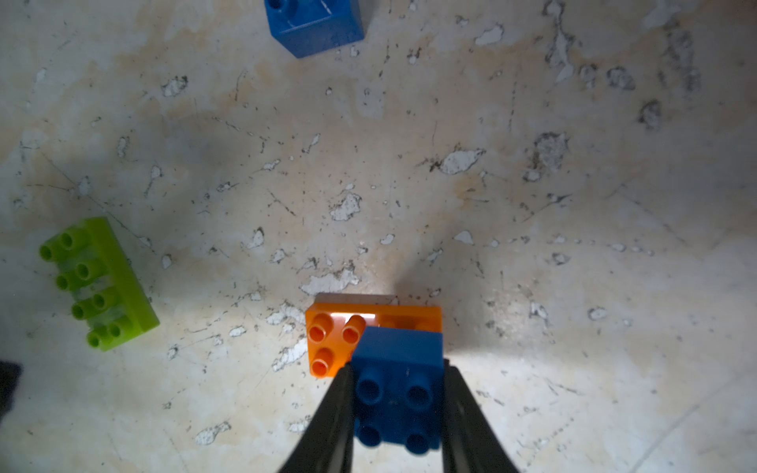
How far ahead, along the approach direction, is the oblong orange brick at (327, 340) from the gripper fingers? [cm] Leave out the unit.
2.2
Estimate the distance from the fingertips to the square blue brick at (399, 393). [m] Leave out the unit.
0.014
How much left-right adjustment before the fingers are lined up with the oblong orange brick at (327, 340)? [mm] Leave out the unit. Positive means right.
-28
